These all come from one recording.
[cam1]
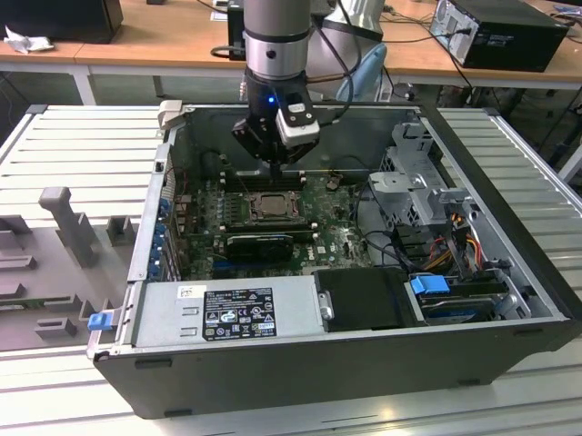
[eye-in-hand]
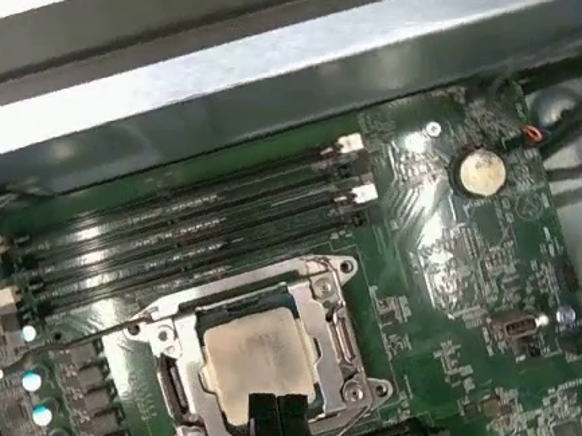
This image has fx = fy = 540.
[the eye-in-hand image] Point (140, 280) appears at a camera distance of 220 millimetres.
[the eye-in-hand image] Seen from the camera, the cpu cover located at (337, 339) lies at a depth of 225 millimetres.
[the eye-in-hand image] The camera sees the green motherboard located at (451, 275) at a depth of 237 millimetres.
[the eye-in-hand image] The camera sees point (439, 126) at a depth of 234 millimetres.
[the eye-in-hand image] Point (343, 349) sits 226 millimetres from the camera.
